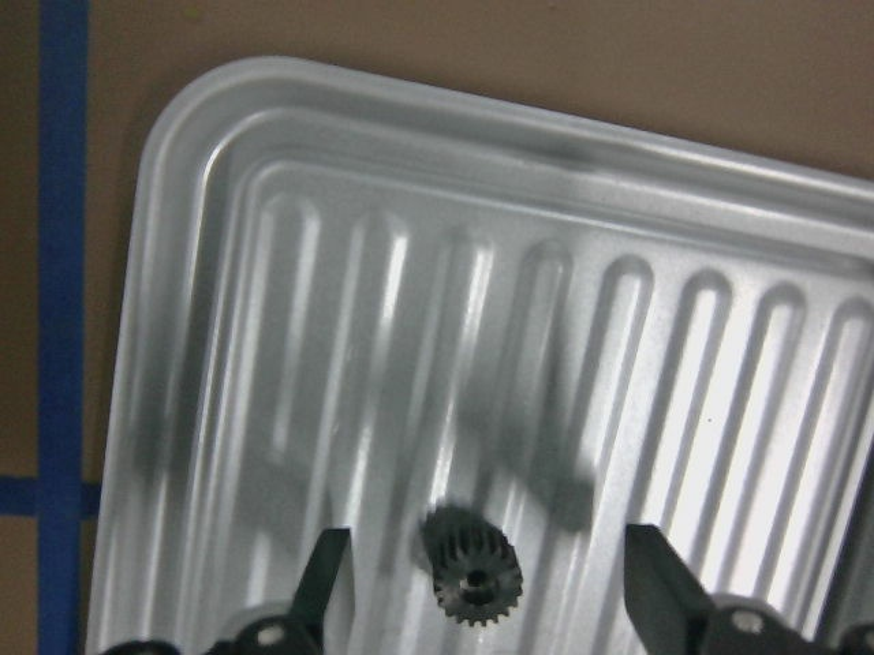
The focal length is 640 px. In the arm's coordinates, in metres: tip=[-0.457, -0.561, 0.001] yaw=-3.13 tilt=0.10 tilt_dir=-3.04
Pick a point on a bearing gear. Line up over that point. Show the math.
Bearing gear: at (471, 580)
Spot straight below the gripper: (486, 556)
Offset right in the picture: about -0.005 m
Offset up in the picture: about -0.001 m
Picture right, in the arm's axes = (cos(yaw), sin(yaw)) = (cos(-3.13), sin(-3.13)) = (-1.000, -0.012)
Picture up, in the arm's axes = (-sin(yaw), cos(yaw)) = (0.012, -1.000)
Move = offset right * picture right + offset up * picture up = -0.005 * (-1.000, -0.012) + (-0.001) * (0.012, -1.000) = (0.005, 0.001) m
New position = tip + move = (-0.457, -0.561) + (0.005, 0.001) = (-0.452, -0.560) m
Length of the move = sqrt(0.005^2 + 0.001^2) = 0.005 m
Lined up before the move (within 0.02 m)? 0.005 < 0.02, so yes
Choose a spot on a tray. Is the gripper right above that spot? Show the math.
Tray: at (191, 150)
Spot straight below the gripper: (486, 556)
Offset right in the picture: about -0.063 m
Offset up in the picture: about 0.100 m
Picture right, in the arm's axes = (cos(yaw), sin(yaw)) = (cos(-3.13), sin(-3.13)) = (-1.000, -0.012)
Picture up, in the arm's axes = (-sin(yaw), cos(yaw)) = (0.012, -1.000)
Move = offset right * picture right + offset up * picture up = -0.063 * (-1.000, -0.012) + 0.100 * (0.012, -1.000) = (0.064, -0.099) m
New position = tip + move = (-0.457, -0.561) + (0.064, -0.099) = (-0.393, -0.660) m
Length of the move = sqrt(0.064^2 + (-0.099)^2) = 0.118 m
Lined up (within 0.02 m)? 0.118 >= 0.02, so no
